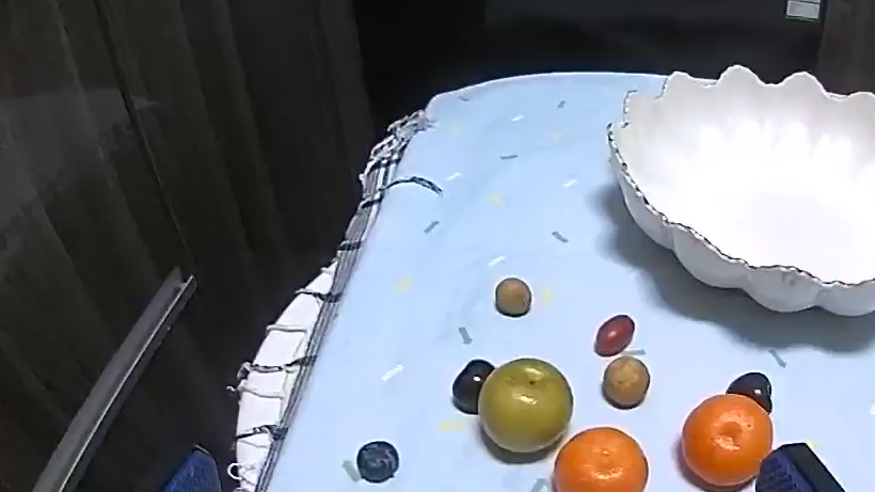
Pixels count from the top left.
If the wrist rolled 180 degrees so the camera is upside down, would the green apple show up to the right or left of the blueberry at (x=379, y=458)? left
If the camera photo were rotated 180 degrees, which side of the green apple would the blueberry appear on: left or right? right
